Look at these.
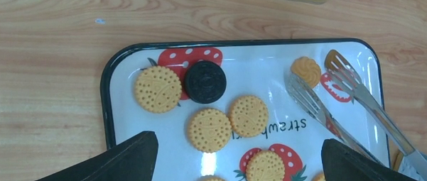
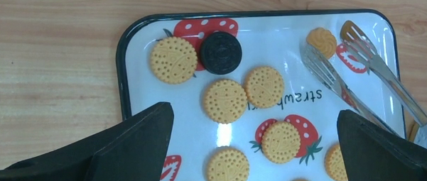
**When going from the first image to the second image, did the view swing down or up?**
Down.

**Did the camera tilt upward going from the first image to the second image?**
No.

